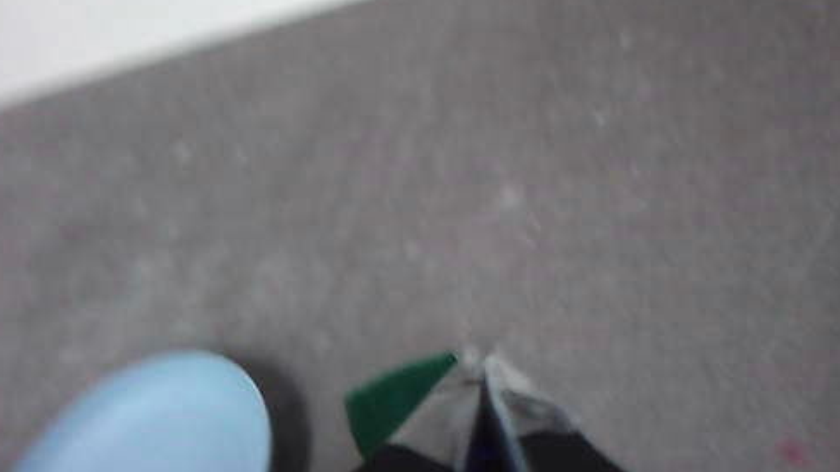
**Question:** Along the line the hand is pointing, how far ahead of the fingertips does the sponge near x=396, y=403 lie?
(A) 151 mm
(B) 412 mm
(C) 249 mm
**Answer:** (C) 249 mm

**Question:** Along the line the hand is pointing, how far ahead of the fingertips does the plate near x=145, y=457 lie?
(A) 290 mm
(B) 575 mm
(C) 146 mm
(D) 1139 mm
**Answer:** (A) 290 mm

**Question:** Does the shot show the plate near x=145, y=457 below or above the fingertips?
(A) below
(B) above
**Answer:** (A) below

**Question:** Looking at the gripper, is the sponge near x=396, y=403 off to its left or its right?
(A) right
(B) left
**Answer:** (B) left

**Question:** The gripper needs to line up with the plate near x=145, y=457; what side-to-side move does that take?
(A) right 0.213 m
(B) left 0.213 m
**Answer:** (B) left 0.213 m

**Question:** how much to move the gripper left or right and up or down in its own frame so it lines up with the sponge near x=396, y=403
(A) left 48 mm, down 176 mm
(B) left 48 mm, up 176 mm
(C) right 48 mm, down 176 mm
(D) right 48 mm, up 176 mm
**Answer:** (A) left 48 mm, down 176 mm

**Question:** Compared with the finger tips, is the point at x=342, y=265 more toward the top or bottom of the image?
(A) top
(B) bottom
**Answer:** (A) top

